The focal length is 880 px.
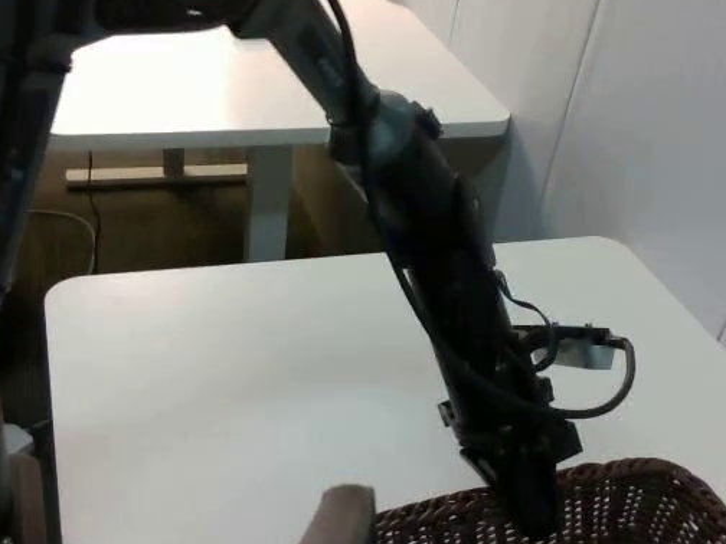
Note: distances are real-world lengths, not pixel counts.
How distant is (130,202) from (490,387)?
1.92m

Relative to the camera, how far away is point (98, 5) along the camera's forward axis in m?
0.39

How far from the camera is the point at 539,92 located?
126.4cm

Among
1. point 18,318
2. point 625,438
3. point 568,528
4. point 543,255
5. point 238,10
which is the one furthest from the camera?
point 18,318

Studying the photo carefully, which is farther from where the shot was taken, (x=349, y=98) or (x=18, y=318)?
(x=18, y=318)

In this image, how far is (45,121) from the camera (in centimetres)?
42.3

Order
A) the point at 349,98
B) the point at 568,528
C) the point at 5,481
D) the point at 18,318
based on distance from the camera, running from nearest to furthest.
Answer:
the point at 349,98, the point at 5,481, the point at 568,528, the point at 18,318

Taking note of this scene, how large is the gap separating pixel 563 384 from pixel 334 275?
0.891ft

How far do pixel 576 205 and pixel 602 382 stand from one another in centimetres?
38.1

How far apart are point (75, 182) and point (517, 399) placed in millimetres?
2022

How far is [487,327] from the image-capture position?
562mm

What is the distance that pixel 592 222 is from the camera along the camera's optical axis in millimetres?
1171

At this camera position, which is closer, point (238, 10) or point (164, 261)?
point (238, 10)

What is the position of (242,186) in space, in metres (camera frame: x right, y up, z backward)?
(-0.338, 0.241, -2.490)

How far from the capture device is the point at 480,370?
571mm

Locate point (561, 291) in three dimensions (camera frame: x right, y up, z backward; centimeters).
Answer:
(22.7, -2.2, -100.1)

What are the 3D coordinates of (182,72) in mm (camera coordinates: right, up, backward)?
(-264, 291, -1307)

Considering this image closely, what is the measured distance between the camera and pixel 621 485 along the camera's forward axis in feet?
2.08

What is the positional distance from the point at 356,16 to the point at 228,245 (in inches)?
32.36

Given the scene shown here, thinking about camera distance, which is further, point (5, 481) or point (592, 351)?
point (592, 351)

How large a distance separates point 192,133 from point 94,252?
3.464ft

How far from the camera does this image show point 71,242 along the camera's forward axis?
7.062 feet

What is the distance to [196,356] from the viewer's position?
825mm
